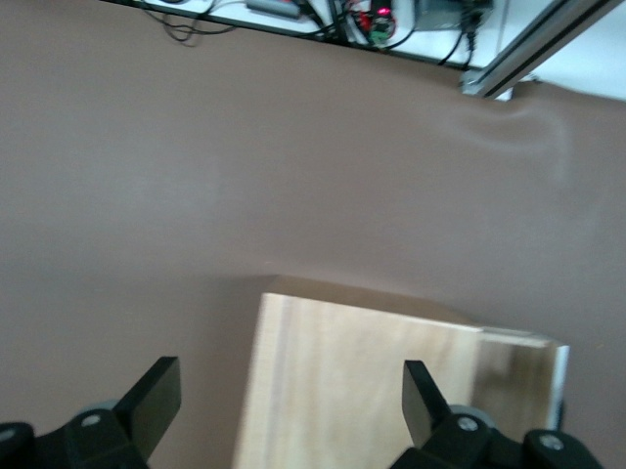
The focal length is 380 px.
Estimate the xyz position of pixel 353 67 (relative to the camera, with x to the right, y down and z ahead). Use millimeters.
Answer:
(65, -296, 653)

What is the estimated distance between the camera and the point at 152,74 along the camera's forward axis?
653 mm

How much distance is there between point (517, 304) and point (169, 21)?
779mm

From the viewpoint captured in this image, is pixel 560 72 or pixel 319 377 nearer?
pixel 319 377

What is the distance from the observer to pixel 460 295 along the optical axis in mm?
654

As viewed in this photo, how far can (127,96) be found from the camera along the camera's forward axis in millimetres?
653

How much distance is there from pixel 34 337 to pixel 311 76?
661mm

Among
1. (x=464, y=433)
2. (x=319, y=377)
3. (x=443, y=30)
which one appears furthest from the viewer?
(x=443, y=30)

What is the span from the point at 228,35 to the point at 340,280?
0.467 m

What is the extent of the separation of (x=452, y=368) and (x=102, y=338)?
572mm

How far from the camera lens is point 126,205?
2.144 ft

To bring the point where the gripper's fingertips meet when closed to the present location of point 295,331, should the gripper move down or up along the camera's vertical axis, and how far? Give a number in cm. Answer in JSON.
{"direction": "down", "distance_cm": 4.6}

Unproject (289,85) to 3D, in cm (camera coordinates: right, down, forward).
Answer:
(-4.7, -26.5, 65.3)

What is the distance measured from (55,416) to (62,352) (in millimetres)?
113

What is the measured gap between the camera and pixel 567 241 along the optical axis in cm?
65.4

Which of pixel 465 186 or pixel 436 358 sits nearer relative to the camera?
pixel 436 358

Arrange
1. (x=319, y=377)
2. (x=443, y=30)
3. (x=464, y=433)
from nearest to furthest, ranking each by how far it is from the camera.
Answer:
(x=464, y=433), (x=319, y=377), (x=443, y=30)

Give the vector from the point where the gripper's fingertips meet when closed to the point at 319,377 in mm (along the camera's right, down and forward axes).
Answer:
(14, 100, 277)

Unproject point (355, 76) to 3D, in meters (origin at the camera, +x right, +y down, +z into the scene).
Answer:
(0.068, -0.280, 0.653)

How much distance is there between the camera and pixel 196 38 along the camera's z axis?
0.653 m

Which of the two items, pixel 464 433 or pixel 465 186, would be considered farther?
pixel 465 186

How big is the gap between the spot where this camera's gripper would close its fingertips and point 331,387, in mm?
300

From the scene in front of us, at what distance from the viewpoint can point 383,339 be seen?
442mm

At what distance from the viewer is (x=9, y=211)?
25.74 inches

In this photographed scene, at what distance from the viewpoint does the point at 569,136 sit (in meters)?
0.654

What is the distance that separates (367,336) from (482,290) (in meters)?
0.313

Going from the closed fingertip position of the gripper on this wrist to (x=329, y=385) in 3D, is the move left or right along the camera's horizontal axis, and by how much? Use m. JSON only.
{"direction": "right", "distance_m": 0.026}
